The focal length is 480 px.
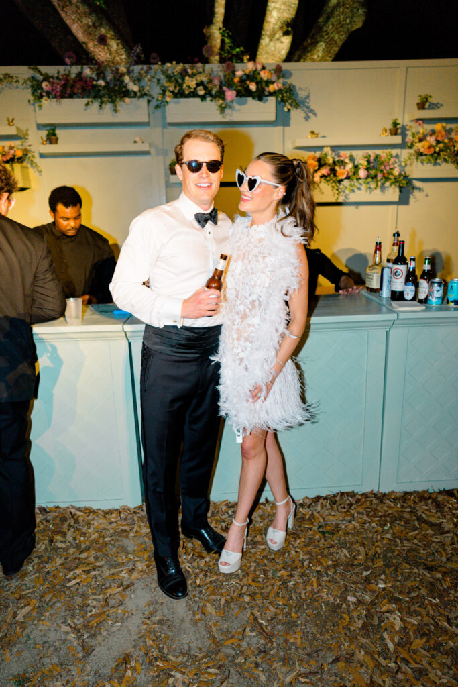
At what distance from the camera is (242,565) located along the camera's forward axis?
2021 millimetres

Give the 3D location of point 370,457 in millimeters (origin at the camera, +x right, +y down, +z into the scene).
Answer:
(711, 575, 2408)

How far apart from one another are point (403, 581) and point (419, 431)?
737 mm

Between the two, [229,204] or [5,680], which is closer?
[5,680]

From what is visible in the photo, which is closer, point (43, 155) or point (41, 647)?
point (41, 647)

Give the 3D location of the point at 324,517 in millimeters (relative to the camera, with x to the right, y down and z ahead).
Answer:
(459, 838, 2307)

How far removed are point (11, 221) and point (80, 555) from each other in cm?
144

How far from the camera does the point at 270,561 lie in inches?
80.4

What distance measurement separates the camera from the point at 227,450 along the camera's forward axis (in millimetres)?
2338

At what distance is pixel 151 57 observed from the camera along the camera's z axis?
3.88 metres

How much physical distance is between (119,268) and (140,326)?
0.46 metres

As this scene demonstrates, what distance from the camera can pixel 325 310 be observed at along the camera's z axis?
230cm

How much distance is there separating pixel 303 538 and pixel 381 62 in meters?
3.97

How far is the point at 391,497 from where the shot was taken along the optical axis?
2420 mm

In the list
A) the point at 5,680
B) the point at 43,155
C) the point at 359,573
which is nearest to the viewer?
the point at 5,680

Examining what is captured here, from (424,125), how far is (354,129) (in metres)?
0.60

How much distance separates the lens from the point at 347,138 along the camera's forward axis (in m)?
4.17

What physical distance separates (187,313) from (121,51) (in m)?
3.51

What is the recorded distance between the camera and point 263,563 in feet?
6.65

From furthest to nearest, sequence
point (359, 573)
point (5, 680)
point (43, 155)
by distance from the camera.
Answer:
1. point (43, 155)
2. point (359, 573)
3. point (5, 680)

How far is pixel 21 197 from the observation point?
4.24 meters

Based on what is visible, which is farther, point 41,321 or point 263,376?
point 41,321

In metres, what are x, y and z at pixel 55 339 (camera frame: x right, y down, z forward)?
(-0.78, -0.02, 2.16)
